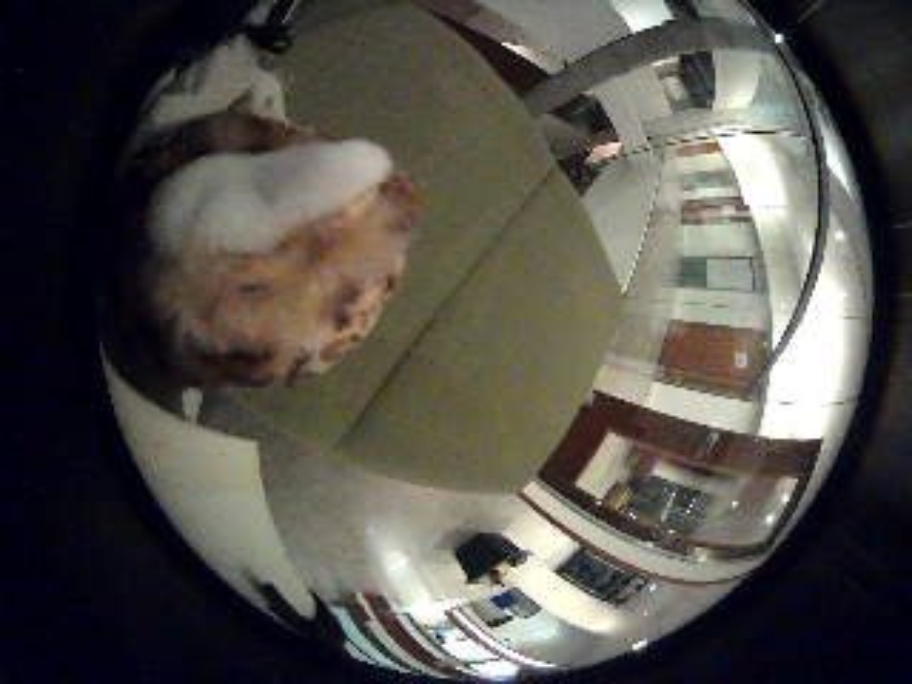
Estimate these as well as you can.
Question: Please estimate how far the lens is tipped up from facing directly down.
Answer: Roughly 31 deg.

